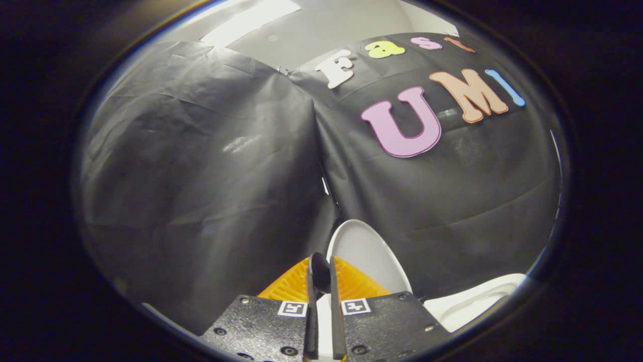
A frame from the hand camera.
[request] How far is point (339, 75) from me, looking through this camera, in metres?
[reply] 0.698 m
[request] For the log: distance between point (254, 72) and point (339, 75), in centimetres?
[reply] 49.3 cm
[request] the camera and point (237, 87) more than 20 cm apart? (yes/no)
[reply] yes
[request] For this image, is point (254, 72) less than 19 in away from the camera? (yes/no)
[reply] no
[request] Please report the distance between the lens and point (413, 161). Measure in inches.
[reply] 19.8 in
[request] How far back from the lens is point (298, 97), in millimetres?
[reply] 714 mm
